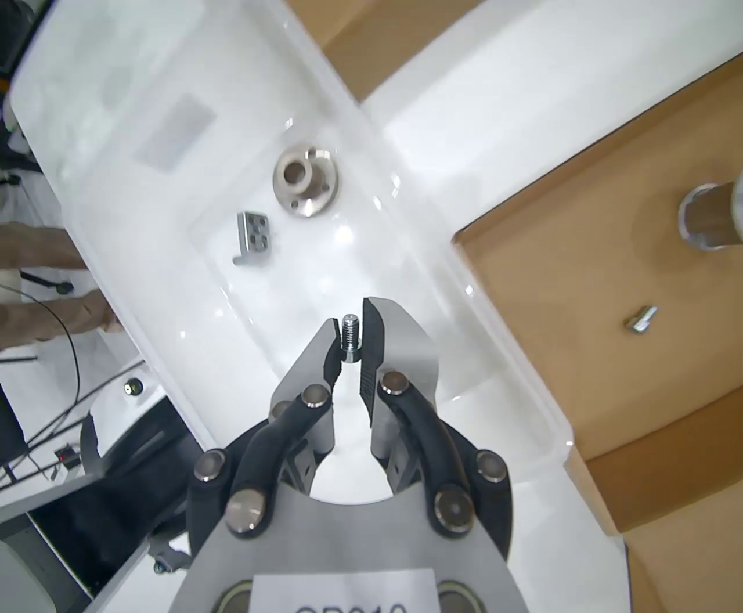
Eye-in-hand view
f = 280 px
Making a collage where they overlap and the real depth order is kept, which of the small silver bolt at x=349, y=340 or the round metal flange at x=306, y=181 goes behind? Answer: the round metal flange
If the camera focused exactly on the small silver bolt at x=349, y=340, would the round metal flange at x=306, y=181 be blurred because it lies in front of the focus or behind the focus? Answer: behind the focus
